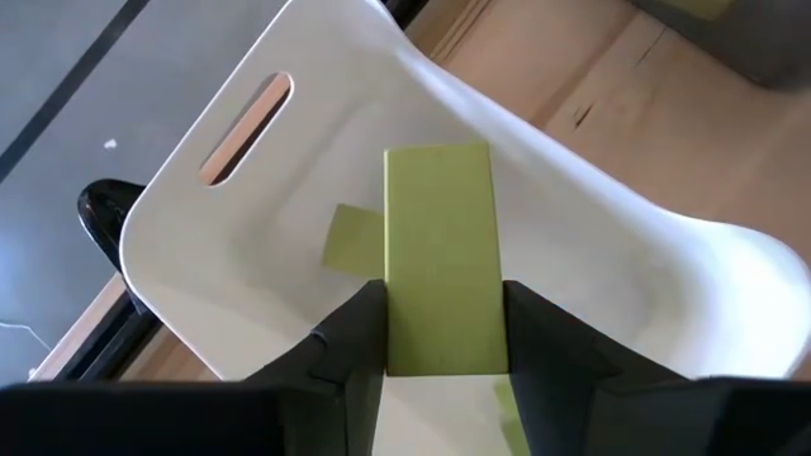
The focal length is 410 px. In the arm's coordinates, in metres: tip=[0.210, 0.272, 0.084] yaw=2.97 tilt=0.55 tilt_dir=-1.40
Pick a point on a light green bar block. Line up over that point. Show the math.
Light green bar block: pixel (444, 267)
Where the gripper would land: (446, 303)
Error right in the image ≈ 0.002 m
Error up in the image ≈ 0.008 m
Image right, in the arm's axes = (cos(yaw), sin(yaw)) = (cos(2.97), sin(2.97)) = (-0.985, 0.171)
Image up, in the arm's axes = (-sin(yaw), cos(yaw)) = (-0.171, -0.985)
Move = error right · image right + error up · image up = 0.002 · (-0.985, 0.171) + 0.008 · (-0.171, -0.985) = (-0.003, -0.008) m
Goal = tip + move = (0.210, 0.272) + (-0.003, -0.008) = (0.207, 0.264) m
Length of the move = √((-0.003)² + (-0.008)²) = 0.009 m
Lined up before the move (within 0.02 m)? 0.009 < 0.02, so yes
